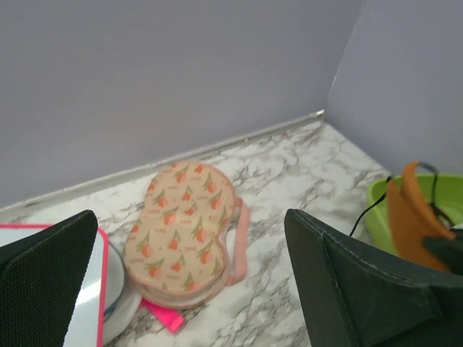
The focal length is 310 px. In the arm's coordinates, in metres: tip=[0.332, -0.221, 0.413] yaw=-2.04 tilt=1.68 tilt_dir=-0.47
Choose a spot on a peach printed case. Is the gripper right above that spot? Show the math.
Peach printed case: at (176, 252)
Where the gripper would land: below the image
Offset right in the image ≈ -0.024 m
Offset up in the image ≈ 0.212 m
Image right, in the arm's axes = (cos(yaw), sin(yaw)) = (cos(-2.04), sin(-2.04)) = (-0.452, -0.892)
Image up, in the arm's axes = (-sin(yaw), cos(yaw)) = (0.892, -0.452)
Move = offset right · image right + offset up · image up = -0.024 · (-0.452, -0.892) + 0.212 · (0.892, -0.452) = (0.200, -0.074) m
Target = tip + move = (0.332, -0.221) + (0.200, -0.074) = (0.532, -0.295) m
Distance to move = √(0.200² + (-0.074)²) = 0.213 m
Lined up (within 0.02 m)? 0.213 ≥ 0.02, so no
